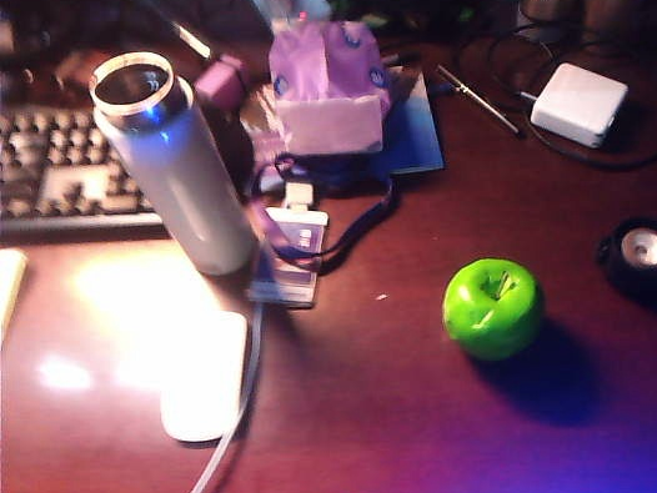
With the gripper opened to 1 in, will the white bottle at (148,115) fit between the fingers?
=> no
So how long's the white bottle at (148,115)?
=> 7.9 in, roughly.
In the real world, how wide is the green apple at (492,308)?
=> Around 3.1 in, I'd say.
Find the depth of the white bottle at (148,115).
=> Estimated at 15.1 in.
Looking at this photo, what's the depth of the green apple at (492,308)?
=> Its depth is about 16.9 in.
